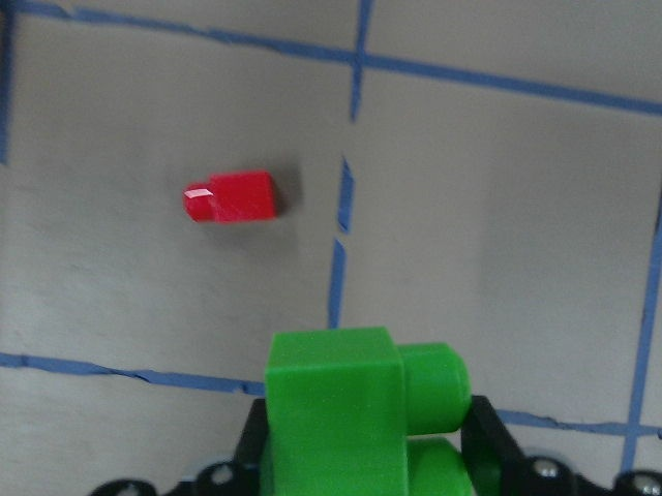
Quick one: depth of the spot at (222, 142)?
13.2 inches

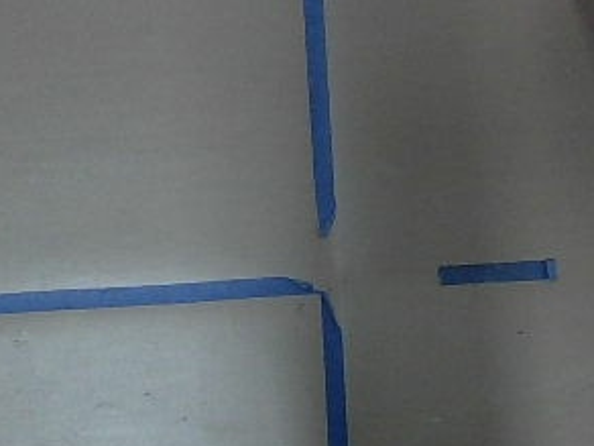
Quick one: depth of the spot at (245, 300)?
18.7 inches

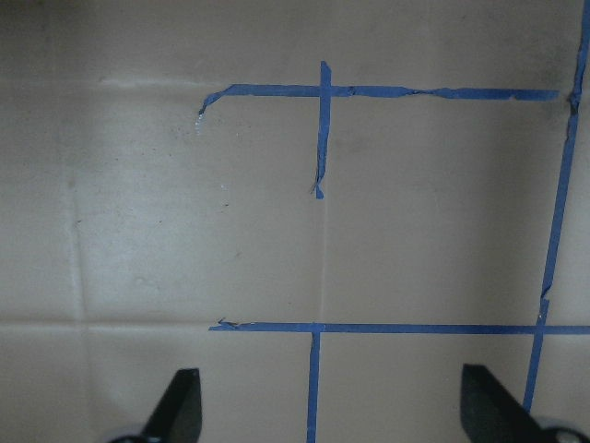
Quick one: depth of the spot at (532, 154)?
16.3 inches

